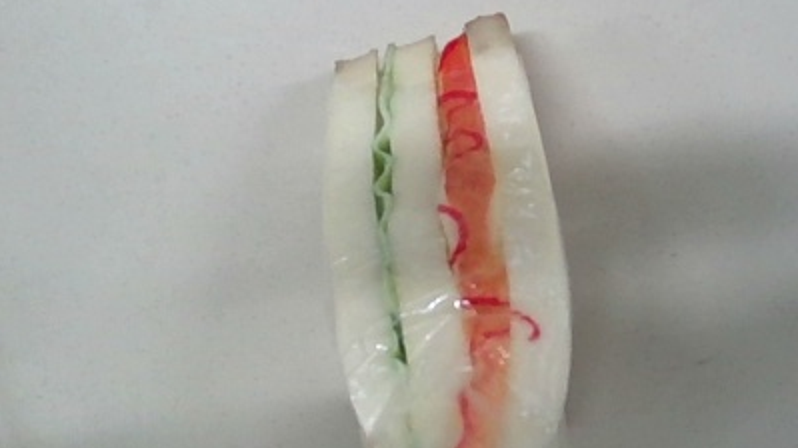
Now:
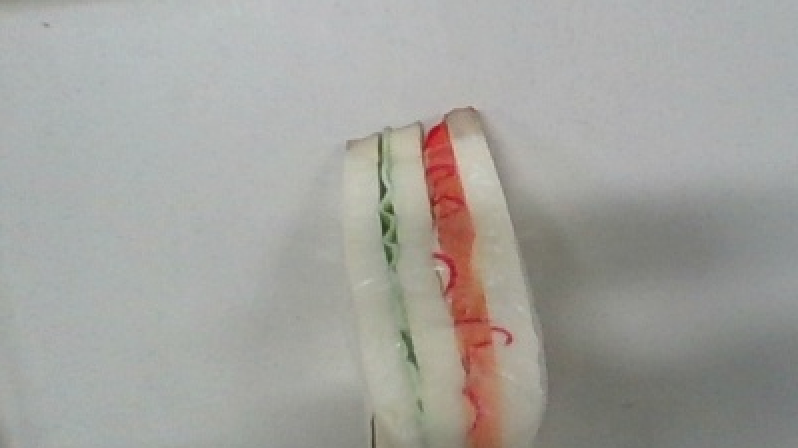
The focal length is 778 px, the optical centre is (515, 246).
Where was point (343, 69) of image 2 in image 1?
out of view
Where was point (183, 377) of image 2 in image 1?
[177, 336]
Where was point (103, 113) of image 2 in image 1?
[62, 22]
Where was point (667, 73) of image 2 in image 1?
out of view
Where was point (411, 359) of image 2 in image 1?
moved
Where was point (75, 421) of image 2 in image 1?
[57, 390]
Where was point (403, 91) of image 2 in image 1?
out of view
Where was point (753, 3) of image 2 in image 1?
out of view
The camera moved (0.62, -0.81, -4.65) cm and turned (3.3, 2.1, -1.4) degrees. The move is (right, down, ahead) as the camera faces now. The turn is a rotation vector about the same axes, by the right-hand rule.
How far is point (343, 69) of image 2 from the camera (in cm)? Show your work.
Same point in image 1: out of view, so can't triangulate
Depth by eye ≈ 26.1 cm
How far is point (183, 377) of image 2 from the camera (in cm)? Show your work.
Same point in image 1: (177, 336)
Lens distortion: small
With the camera's turn undone = (177, 336) rotated by (-3.3, -2.1, 1.4) degrees = (137, 375)
Disparity in x = 137 - 183 = -46 px
Pixels from centre = 137 - 515 = -378 px
Depth = (focal length · move right - pixels from centre · move ahead) / disparity = (778 · 0.62 - (-378) · (-4.65)) / (-46) = (482.36 - 1757.7) / (-46) = -1275.34 / (-46) = 27.7 cm
